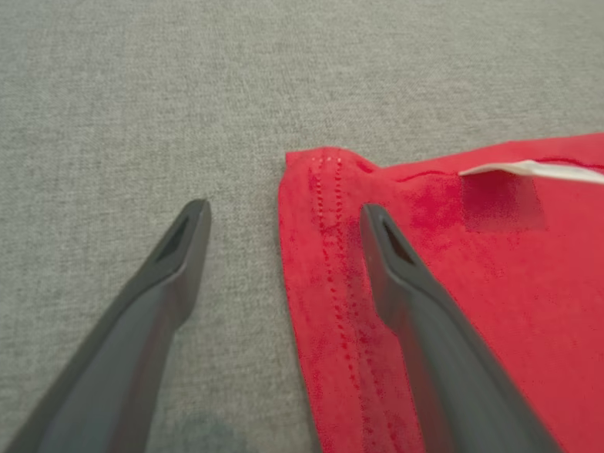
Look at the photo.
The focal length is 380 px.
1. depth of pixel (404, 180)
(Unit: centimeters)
12.5 centimeters
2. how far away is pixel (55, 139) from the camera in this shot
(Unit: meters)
0.116 meters
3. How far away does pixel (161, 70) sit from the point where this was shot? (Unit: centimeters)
13.8 centimeters
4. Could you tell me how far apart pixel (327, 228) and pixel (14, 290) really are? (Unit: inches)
3.4 inches
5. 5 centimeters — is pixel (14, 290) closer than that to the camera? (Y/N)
N
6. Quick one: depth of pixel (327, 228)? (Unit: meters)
0.112 meters
